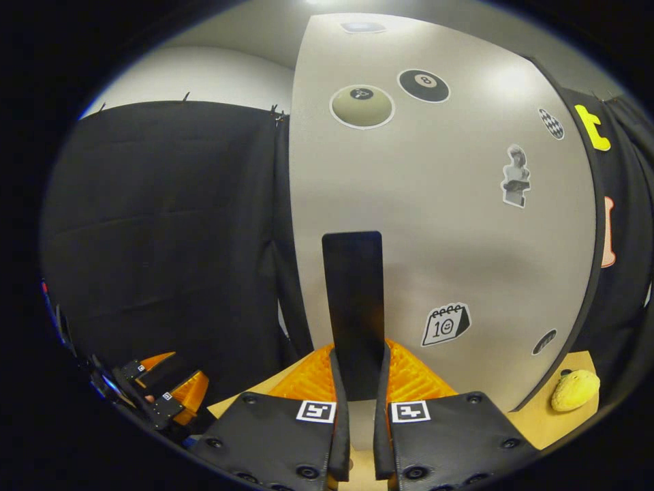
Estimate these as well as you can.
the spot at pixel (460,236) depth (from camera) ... 13.3 cm
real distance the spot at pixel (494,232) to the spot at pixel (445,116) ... 11.3 cm
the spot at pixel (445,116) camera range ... 12.8 cm
